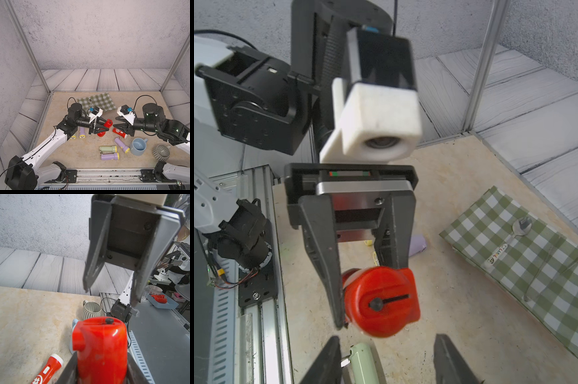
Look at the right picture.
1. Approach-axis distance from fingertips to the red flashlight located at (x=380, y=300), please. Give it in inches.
About 0.9 inches
